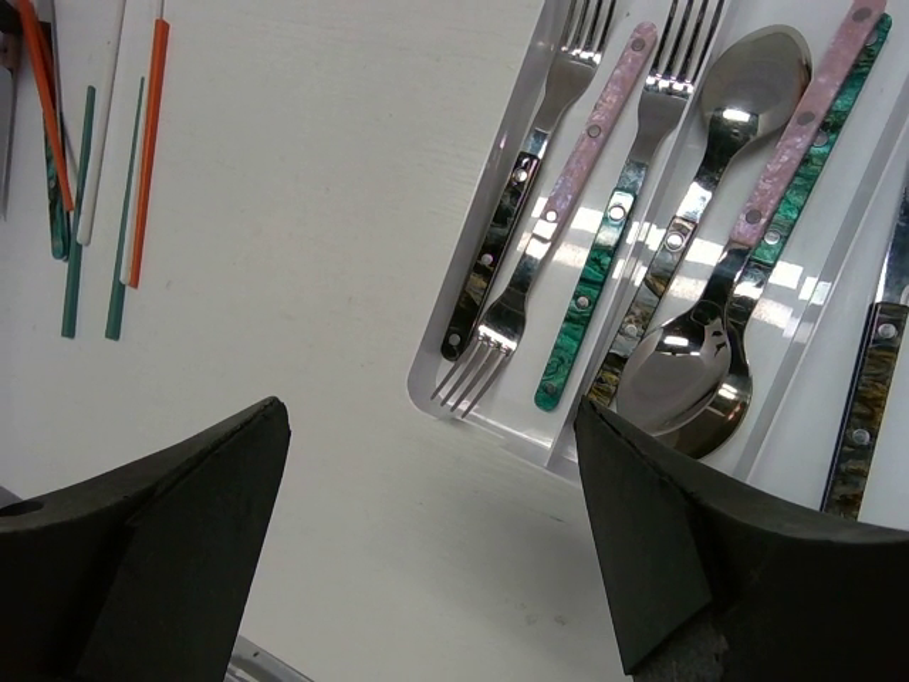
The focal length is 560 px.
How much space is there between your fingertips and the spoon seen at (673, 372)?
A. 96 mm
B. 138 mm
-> B. 138 mm
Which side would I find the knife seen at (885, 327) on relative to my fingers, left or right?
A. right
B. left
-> A. right
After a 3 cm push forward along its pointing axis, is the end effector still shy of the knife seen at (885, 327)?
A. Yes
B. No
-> A. Yes
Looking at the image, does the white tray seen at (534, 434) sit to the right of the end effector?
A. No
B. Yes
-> B. Yes
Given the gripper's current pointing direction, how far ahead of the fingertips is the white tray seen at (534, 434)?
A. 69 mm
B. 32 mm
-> A. 69 mm
